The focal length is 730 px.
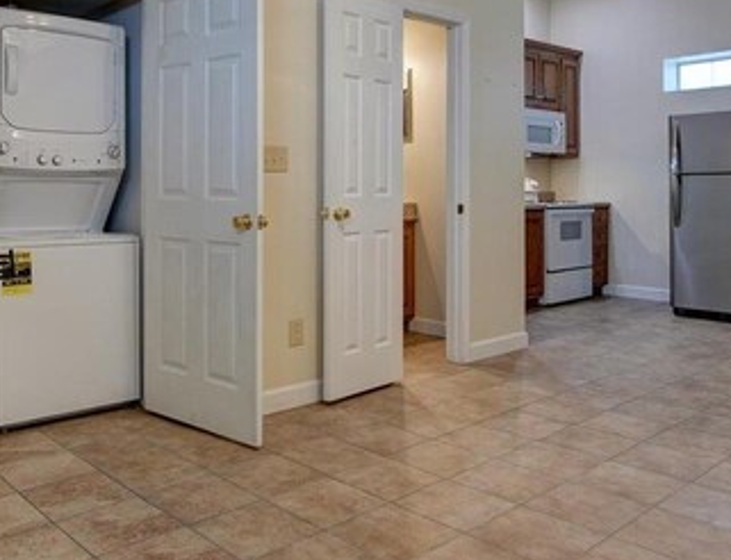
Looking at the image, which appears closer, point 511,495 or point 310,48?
point 511,495

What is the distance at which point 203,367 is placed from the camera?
3.18m

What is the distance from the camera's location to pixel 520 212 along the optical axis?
16.1ft

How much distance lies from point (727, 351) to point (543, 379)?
1581 mm

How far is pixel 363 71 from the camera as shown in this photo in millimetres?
3652

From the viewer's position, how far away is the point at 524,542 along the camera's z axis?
2323 mm

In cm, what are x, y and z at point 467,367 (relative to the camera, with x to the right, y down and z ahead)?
(58, 50, 446)

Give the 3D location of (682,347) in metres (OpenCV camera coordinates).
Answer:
(2.08, 0.42, 5.17)

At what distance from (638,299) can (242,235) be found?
5.28m

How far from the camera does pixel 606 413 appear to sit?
365cm

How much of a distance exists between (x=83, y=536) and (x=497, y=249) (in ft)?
10.5

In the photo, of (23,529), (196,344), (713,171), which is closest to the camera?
(23,529)

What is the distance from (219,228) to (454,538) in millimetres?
1504

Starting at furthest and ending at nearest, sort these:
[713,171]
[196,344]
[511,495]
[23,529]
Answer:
[713,171], [196,344], [511,495], [23,529]

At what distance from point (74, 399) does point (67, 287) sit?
514mm

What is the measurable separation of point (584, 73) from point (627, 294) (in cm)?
225

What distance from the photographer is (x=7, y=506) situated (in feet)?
7.91

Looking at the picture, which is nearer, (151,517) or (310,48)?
(151,517)

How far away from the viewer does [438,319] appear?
543cm

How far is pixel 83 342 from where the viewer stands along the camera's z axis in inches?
129

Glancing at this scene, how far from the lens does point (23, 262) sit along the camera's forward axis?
119 inches

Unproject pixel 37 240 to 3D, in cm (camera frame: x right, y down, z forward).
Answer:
(-149, -18, 316)
